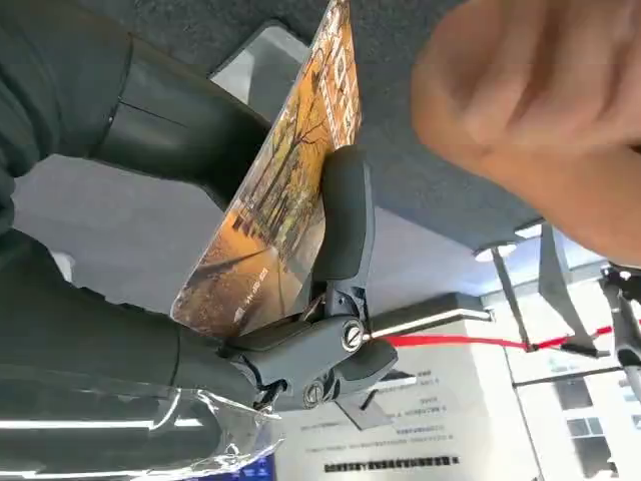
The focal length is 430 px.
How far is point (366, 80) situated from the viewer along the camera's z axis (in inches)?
61.38

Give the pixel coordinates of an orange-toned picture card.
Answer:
(281, 200)

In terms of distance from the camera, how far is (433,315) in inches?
196.86

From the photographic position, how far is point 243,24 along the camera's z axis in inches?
49.48

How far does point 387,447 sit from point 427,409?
2.001ft

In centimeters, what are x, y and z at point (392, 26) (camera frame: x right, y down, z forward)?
(22.2, -66.5, 135.0)

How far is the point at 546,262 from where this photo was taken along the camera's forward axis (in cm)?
309.9

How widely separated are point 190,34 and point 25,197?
118.3 cm

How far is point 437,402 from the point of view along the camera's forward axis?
15.235 feet

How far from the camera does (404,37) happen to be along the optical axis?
1.396 metres

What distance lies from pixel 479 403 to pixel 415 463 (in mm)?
938

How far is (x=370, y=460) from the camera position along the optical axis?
472.5cm

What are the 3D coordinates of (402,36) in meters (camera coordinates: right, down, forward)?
(0.261, -0.655, 1.395)

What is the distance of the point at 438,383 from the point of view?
469.1 cm
